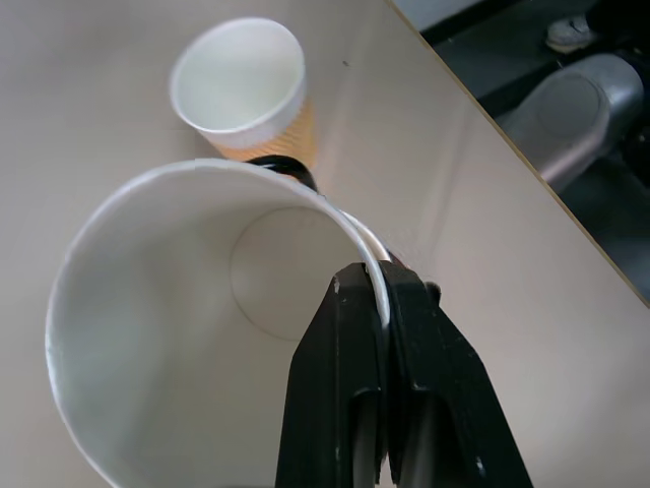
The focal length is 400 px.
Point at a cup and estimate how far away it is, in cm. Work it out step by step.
Pixel: (229, 83)
Edges: (170, 92), (306, 92)
Span in pixels = 306 − 170 = 136 px
True span ≈ 7.2 cm
Distance = focal length × true span / span in pixels = 400 × 7.2 / 136 = 21.2 cm
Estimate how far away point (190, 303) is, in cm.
14.6
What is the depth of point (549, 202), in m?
0.24
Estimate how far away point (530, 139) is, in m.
0.42
